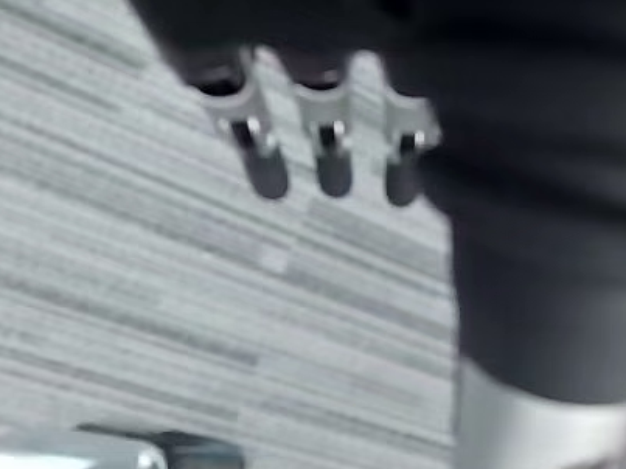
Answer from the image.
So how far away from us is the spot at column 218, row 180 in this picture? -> 68.9 centimeters.
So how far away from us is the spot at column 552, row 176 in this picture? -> 5.1 centimeters.
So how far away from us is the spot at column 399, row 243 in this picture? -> 70.7 centimeters.
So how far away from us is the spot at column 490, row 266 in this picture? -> 6.1 centimeters.
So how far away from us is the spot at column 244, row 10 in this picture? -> 7.3 centimeters.
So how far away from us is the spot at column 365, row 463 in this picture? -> 58.7 centimeters.
